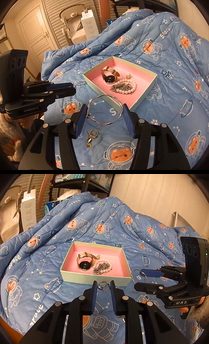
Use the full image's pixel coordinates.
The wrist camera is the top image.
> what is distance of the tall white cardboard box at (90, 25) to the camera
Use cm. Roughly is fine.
53 centimetres or so.
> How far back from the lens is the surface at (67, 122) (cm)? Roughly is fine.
Its depth is about 7 centimetres.
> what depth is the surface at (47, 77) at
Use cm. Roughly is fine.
Roughly 42 centimetres from the viewpoint.
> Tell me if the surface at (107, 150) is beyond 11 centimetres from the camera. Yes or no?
yes
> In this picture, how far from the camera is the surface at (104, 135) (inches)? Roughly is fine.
Roughly 7 inches from the viewpoint.
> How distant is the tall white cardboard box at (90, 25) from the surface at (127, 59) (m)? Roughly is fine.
0.46 metres
